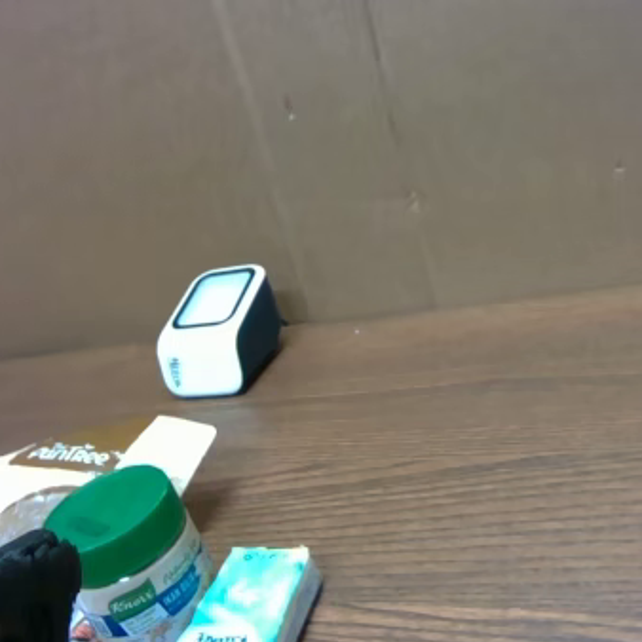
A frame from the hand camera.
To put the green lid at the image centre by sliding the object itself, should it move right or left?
Right.

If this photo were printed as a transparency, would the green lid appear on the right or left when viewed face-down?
Right.

